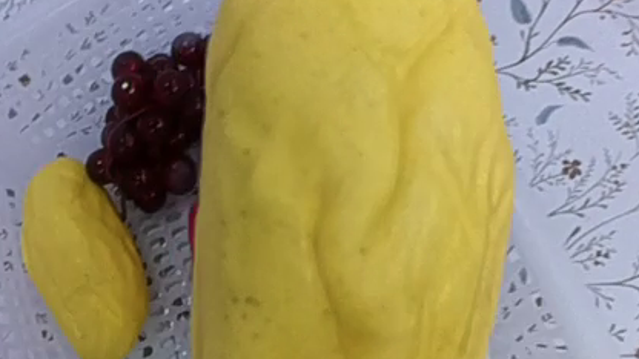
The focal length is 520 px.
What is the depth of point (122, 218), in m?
0.284
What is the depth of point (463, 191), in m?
0.061
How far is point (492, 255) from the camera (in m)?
0.067
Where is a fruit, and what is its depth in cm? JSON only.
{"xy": [357, 171], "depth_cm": 5.7}
